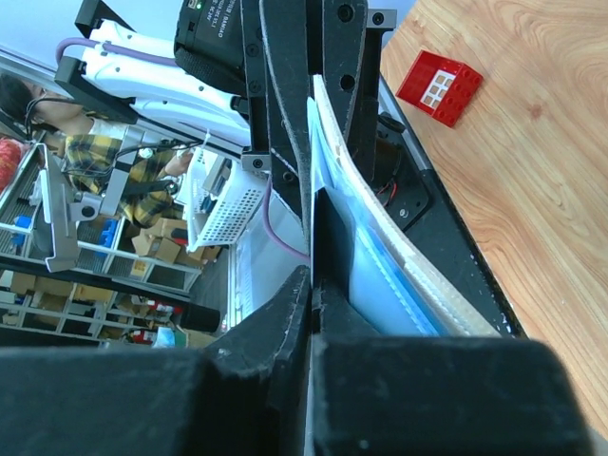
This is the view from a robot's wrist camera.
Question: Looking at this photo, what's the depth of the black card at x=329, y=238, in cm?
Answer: 13.0cm

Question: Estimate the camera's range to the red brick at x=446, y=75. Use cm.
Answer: 44.8cm

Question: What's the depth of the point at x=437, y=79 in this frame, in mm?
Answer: 462mm

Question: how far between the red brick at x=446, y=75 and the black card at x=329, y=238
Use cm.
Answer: 39.4cm

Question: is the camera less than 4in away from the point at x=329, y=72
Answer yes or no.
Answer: no

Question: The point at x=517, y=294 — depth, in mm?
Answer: 327mm

